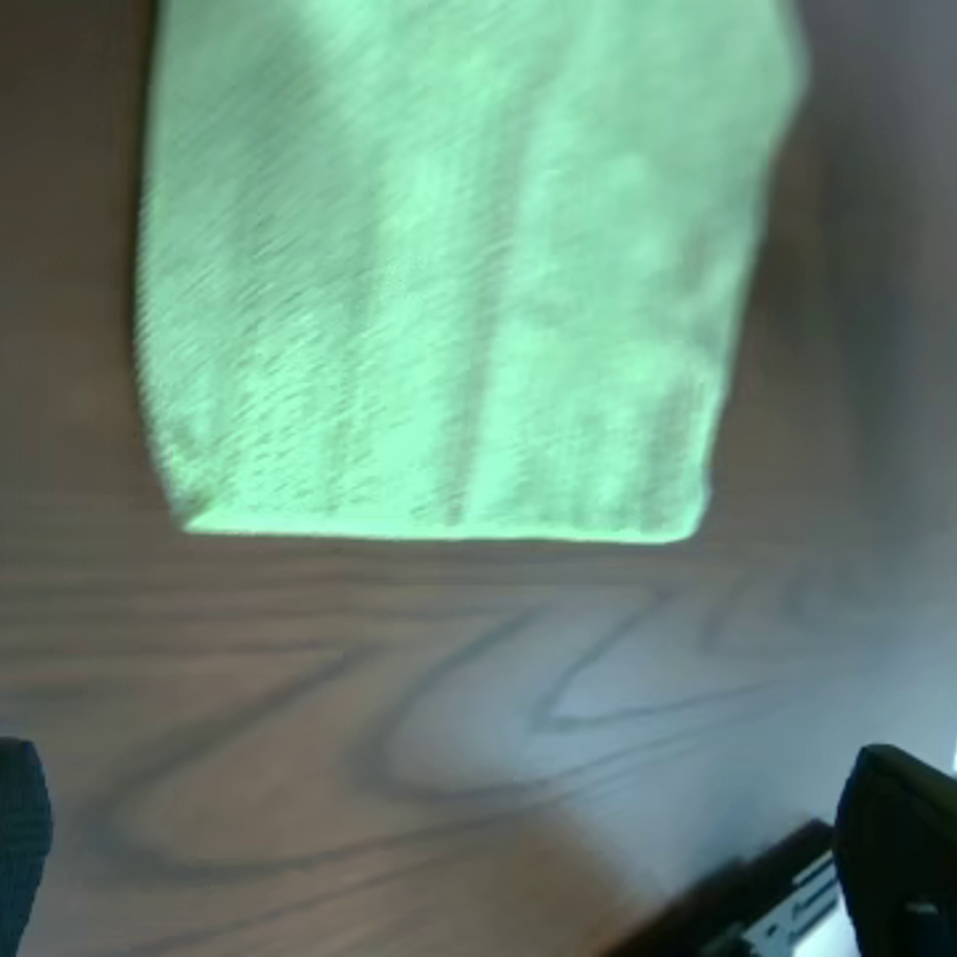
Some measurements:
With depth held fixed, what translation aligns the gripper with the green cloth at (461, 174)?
Roughly 9mm to the right and 38mm up.
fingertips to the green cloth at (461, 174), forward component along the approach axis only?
Looks like 226mm.
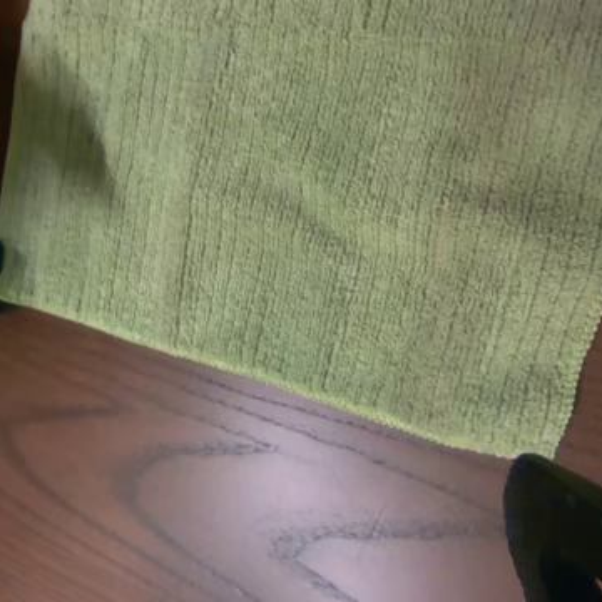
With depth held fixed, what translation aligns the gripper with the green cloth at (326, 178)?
Roughly 39mm to the right and 21mm up.
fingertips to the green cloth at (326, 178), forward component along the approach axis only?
Looks like 163mm.
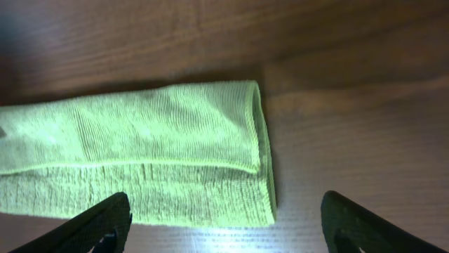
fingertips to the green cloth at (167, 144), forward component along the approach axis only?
Looks like 90mm.
